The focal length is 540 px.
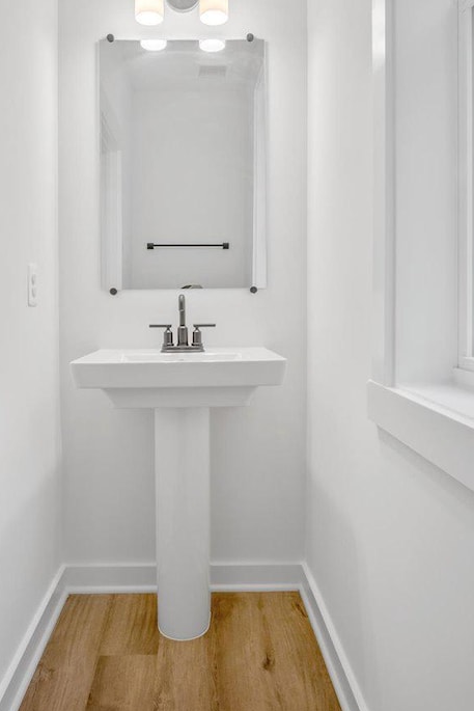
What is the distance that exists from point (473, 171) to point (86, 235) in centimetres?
134

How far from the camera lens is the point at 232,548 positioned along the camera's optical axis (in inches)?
81.2

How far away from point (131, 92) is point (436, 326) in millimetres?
1430

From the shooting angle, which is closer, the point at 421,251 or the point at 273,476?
the point at 421,251

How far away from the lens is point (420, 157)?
3.42ft

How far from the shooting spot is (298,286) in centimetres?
199

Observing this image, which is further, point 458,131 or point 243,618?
point 243,618

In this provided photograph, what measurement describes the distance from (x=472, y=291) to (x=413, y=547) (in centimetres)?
49

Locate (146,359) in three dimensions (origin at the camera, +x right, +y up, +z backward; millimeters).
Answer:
(-307, -10, -1818)

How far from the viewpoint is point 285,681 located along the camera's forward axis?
1558 millimetres

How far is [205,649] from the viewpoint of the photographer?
1685mm

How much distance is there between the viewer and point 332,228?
1.59 m

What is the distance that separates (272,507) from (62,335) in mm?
995

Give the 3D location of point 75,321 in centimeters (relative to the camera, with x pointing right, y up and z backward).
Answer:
(-59, 13, -193)

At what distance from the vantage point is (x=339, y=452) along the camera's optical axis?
1558 mm

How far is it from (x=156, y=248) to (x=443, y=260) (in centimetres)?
114

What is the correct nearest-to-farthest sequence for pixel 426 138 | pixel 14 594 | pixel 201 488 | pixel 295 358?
pixel 426 138, pixel 14 594, pixel 201 488, pixel 295 358

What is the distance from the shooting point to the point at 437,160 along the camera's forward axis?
1045mm

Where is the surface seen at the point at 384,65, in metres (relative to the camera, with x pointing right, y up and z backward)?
(0.29, 0.57, -1.02)

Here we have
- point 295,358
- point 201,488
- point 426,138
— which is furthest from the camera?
point 295,358

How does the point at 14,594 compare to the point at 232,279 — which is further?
the point at 232,279

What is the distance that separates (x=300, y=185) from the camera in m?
1.95

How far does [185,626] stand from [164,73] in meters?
1.85
